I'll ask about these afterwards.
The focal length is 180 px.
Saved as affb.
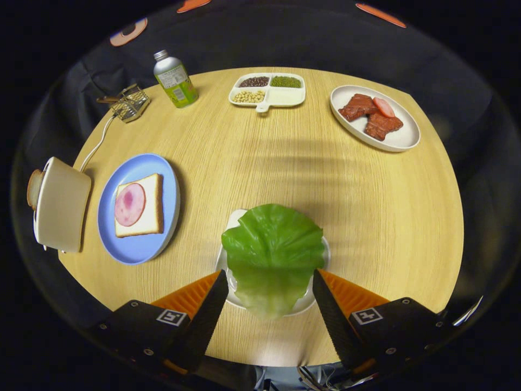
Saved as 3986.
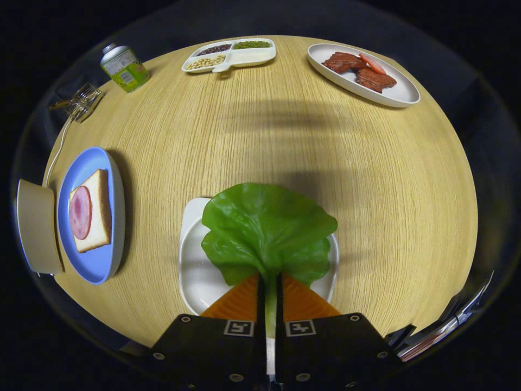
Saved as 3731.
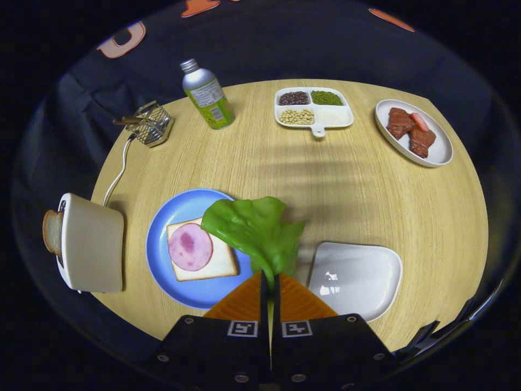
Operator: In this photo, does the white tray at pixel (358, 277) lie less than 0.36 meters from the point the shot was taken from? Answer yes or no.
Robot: yes
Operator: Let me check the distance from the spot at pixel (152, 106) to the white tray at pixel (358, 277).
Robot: 0.597 meters
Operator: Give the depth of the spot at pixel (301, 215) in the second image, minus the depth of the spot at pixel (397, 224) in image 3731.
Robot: -0.071 meters
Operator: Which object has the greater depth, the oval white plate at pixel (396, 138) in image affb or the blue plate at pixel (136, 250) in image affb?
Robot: the oval white plate
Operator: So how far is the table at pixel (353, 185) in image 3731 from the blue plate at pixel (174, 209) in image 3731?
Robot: 0.295 meters
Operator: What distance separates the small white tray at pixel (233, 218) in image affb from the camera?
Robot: 0.229 meters
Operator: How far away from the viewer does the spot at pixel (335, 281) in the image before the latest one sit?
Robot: 0.133 meters
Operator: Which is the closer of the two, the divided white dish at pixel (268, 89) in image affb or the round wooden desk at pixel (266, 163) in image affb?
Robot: the round wooden desk
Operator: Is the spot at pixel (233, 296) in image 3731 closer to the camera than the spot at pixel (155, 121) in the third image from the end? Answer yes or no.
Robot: yes
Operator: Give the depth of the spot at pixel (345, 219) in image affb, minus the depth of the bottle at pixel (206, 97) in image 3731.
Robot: -0.041 meters
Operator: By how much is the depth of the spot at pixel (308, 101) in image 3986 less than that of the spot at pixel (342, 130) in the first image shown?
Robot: 0.097 meters
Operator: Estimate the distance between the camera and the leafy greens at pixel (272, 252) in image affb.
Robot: 0.191 meters
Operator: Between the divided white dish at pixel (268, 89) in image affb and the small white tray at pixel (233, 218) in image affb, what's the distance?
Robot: 0.316 meters
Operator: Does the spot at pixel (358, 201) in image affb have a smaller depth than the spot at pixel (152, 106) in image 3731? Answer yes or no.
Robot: yes
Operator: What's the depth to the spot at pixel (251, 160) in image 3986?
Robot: 0.167 meters
